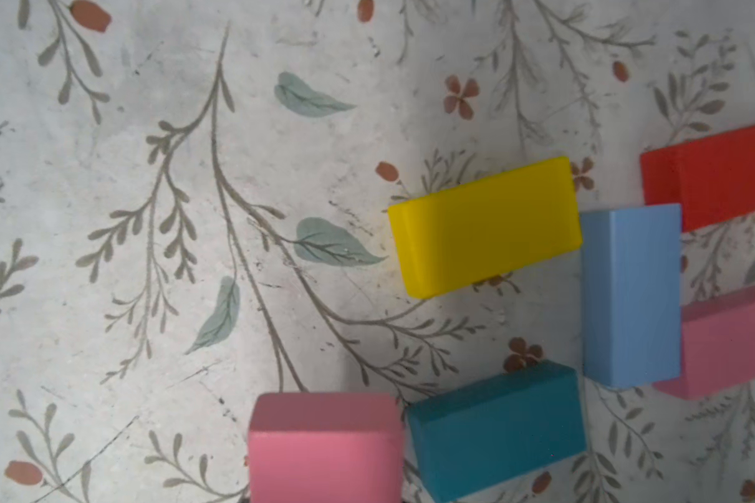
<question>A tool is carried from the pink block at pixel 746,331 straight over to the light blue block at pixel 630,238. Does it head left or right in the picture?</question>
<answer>left</answer>
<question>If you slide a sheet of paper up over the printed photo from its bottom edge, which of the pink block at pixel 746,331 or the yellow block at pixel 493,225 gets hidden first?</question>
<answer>the pink block</answer>
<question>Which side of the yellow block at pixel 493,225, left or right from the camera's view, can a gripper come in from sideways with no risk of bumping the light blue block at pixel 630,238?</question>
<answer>left</answer>
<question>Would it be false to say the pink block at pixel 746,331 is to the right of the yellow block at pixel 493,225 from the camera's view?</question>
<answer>no</answer>
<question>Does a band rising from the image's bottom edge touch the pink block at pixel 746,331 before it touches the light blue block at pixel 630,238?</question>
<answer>yes</answer>
